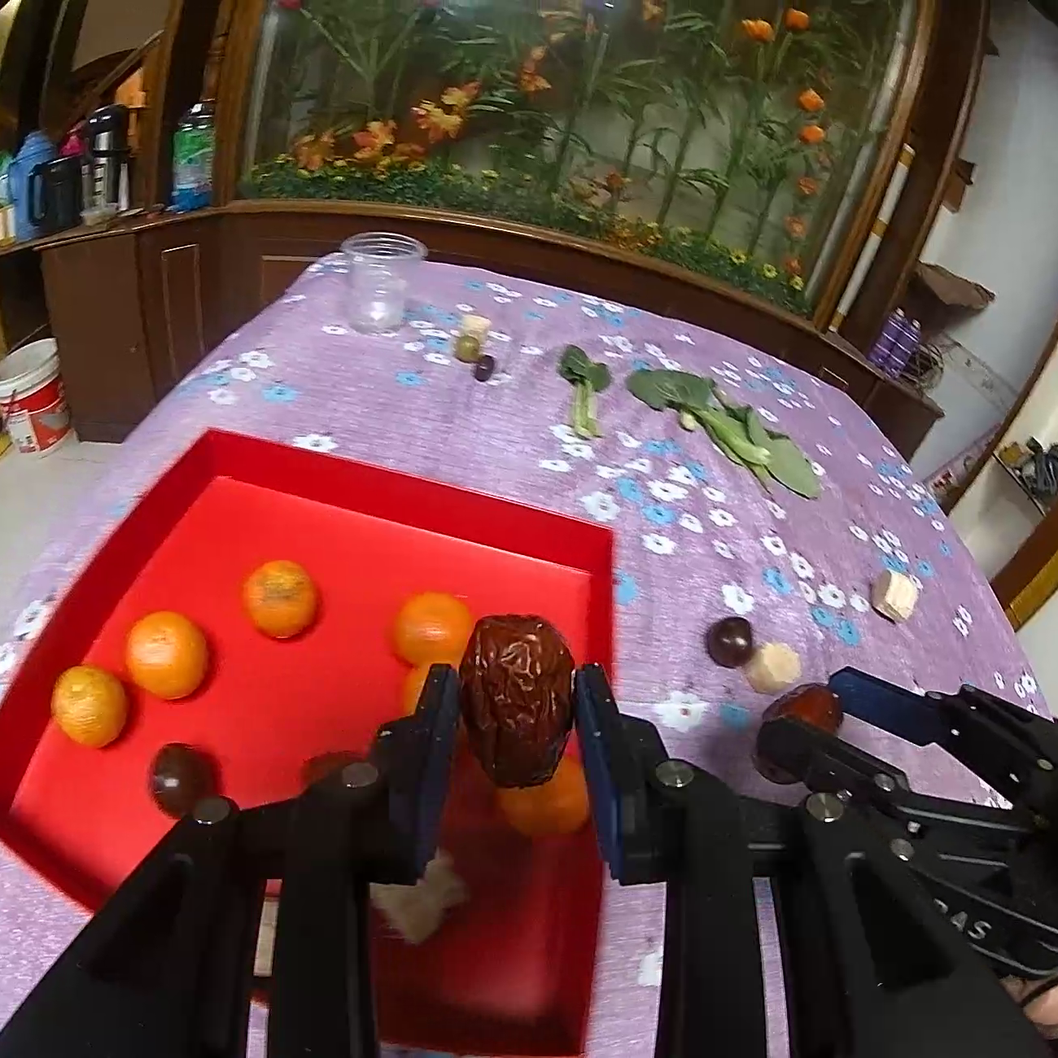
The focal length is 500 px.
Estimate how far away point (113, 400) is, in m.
1.139
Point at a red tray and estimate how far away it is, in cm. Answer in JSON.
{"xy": [503, 978], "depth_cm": 12.6}
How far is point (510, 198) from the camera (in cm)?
109.0
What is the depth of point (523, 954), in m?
0.135
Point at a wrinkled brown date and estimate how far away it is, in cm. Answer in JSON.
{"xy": [517, 666], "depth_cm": 10.7}
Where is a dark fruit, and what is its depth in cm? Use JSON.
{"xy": [729, 640], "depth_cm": 24.3}
